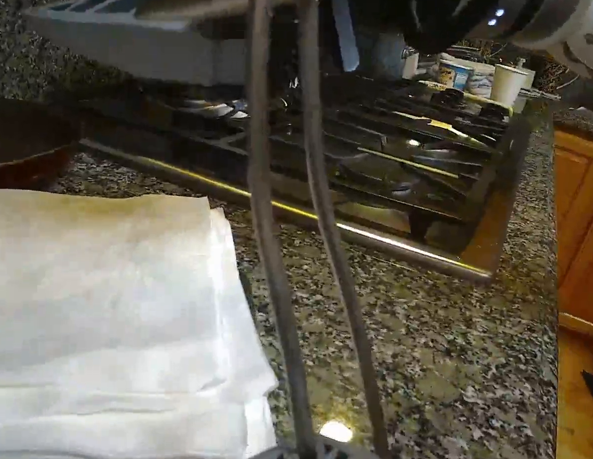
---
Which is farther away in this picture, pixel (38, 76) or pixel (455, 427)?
pixel (38, 76)
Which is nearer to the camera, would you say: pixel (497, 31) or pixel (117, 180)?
pixel (497, 31)
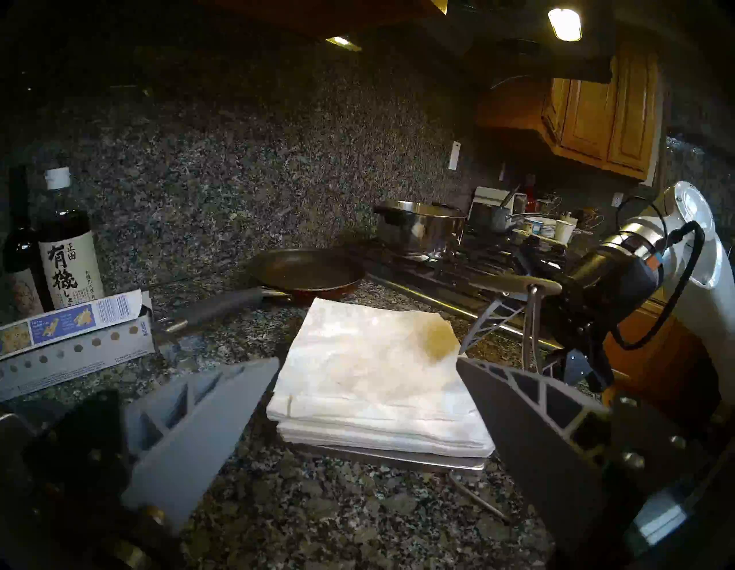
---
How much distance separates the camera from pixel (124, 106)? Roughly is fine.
around 306 mm
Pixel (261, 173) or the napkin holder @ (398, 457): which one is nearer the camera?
the napkin holder @ (398, 457)
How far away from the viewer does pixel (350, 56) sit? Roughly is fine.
around 572 mm
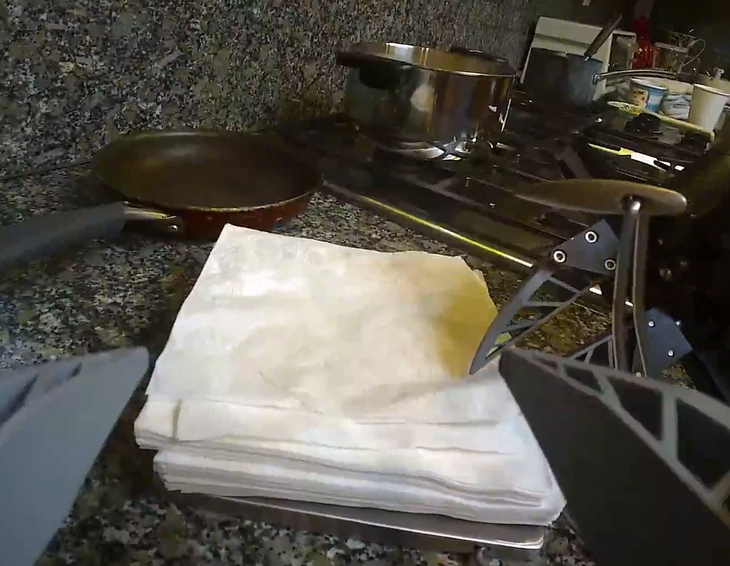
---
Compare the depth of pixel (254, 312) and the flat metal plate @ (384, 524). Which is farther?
pixel (254, 312)
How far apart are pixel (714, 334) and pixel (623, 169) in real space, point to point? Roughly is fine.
around 579 mm
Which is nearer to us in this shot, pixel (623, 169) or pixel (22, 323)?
pixel (22, 323)
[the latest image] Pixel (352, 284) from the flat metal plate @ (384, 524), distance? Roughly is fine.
around 136 mm
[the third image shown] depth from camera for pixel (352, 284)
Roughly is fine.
around 327 mm
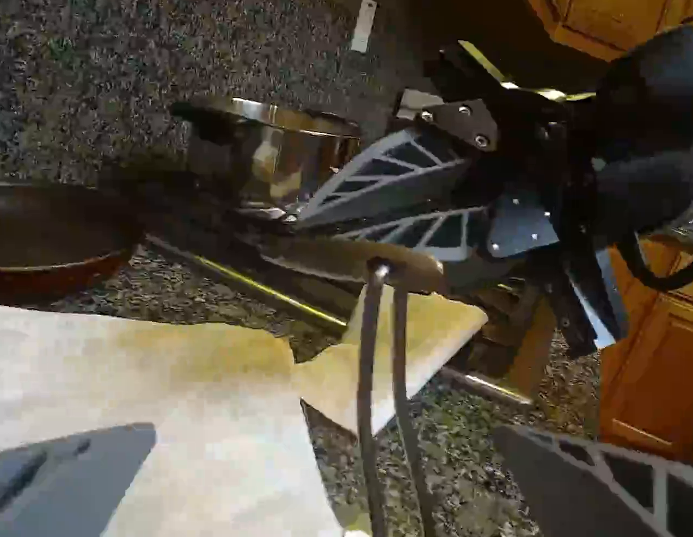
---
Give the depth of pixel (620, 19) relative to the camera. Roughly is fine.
around 1784 mm
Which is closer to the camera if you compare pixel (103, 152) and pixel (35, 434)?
pixel (35, 434)
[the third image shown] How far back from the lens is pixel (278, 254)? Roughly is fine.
around 344 mm
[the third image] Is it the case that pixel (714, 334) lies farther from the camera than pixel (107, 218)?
nope
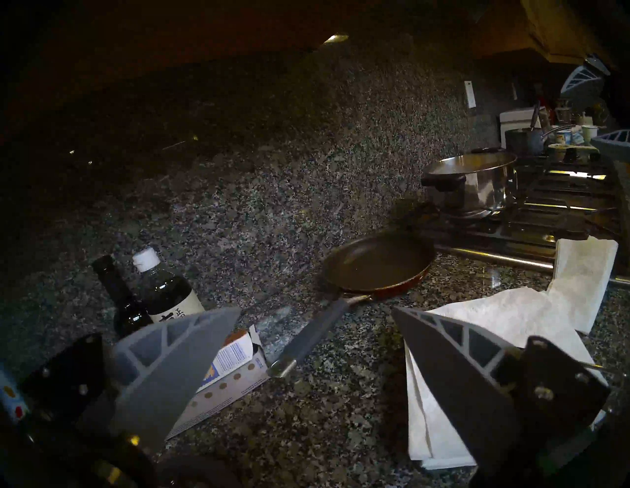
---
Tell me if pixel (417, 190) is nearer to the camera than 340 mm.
nope
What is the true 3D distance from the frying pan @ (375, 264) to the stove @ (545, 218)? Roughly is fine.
around 356 mm
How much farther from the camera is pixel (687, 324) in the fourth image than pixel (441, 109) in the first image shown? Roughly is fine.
784 mm
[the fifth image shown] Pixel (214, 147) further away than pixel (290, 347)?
yep
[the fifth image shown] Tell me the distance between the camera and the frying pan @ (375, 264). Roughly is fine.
around 465 mm
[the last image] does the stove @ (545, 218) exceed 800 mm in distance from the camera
nope
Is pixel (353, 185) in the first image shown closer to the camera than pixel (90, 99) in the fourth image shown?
yep
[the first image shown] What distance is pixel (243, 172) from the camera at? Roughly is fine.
around 458 mm
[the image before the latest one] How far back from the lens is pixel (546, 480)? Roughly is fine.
around 91 mm
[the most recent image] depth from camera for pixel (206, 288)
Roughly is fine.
around 429 mm
